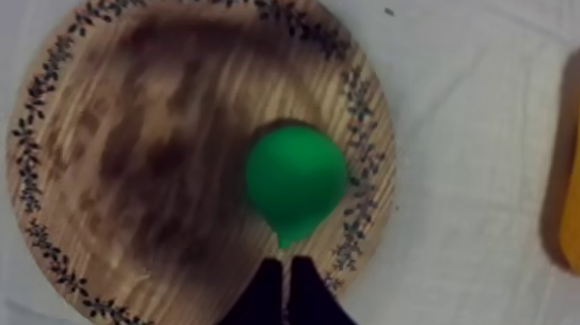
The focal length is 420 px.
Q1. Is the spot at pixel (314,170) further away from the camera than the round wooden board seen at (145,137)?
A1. No

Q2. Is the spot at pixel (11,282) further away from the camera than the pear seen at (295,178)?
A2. Yes

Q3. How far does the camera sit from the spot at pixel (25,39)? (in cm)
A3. 28.1 centimeters

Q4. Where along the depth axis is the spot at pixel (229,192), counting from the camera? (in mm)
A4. 297 millimeters

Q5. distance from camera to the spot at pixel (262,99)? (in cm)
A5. 29.2 centimeters

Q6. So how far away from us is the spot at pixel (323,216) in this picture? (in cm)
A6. 25.8 centimeters

